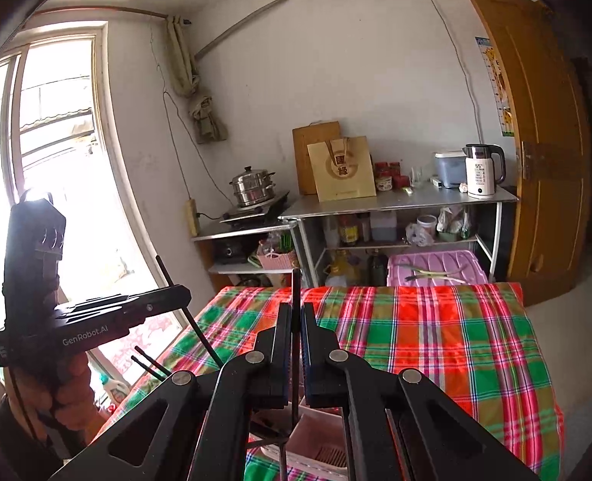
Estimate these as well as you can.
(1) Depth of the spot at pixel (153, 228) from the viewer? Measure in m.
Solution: Approx. 1.176 metres.
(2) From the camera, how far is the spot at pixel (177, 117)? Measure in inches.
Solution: Approx. 49.9 inches.
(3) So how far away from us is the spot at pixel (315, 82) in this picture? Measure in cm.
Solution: Approx. 123.7 centimetres.
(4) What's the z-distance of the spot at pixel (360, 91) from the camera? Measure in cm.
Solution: Approx. 117.7 centimetres.
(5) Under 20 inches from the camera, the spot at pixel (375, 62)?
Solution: No.
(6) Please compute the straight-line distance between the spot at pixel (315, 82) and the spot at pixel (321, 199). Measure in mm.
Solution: Approx. 776 millimetres.
